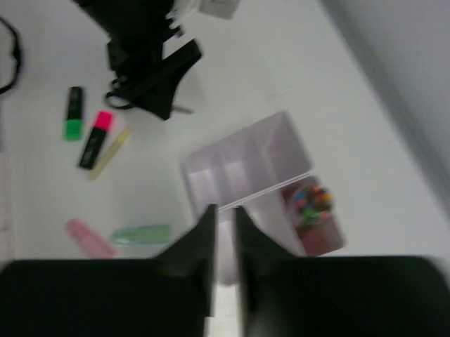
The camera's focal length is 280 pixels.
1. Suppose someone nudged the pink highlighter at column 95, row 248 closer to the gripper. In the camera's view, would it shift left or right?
right
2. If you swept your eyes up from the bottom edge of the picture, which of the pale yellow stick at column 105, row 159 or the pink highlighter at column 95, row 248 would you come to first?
the pink highlighter
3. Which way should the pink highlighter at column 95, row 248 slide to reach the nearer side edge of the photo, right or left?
left
